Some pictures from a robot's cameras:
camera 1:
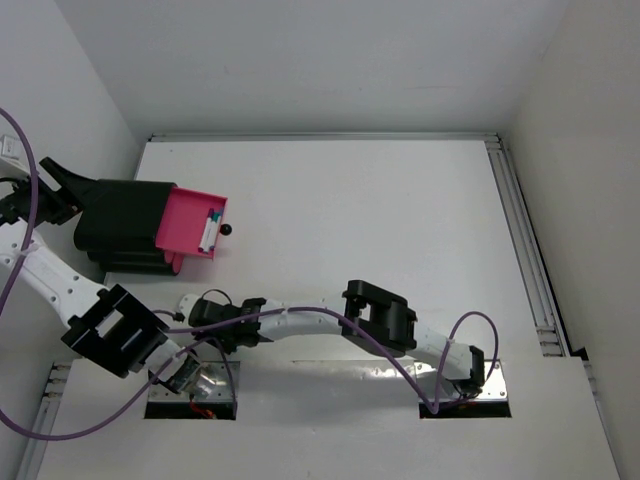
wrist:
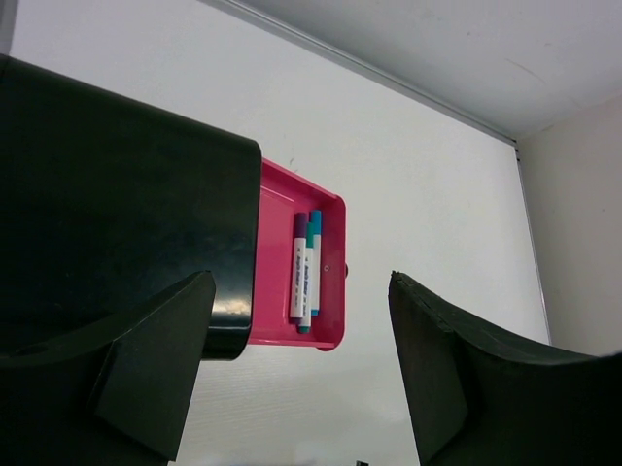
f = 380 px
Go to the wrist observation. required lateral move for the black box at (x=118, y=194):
Left
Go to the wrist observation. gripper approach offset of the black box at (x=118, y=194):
10.4 cm
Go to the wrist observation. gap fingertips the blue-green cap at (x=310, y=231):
28.3 cm
